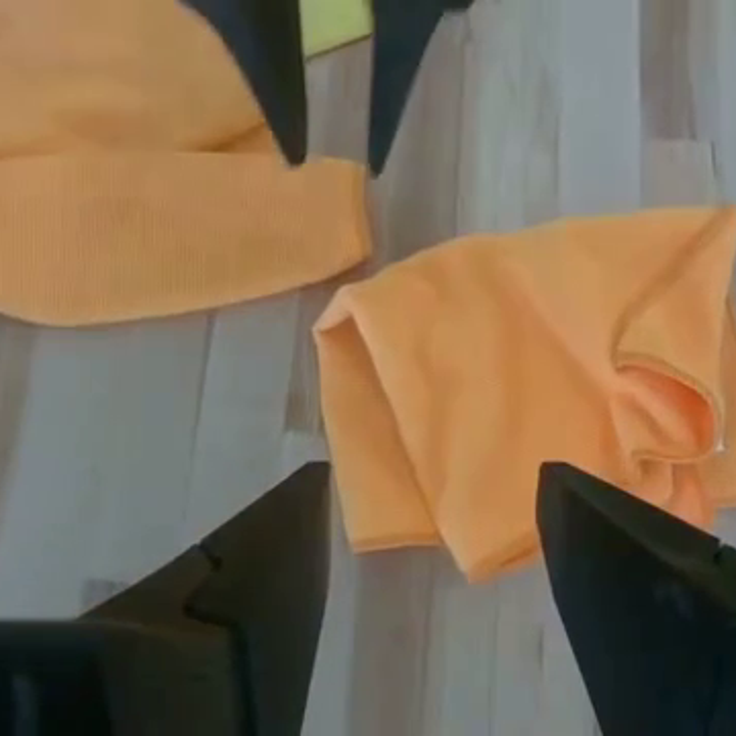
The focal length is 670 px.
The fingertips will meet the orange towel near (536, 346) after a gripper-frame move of 0.07 metres to the right, 0.05 metres down and 0.21 metres forward.
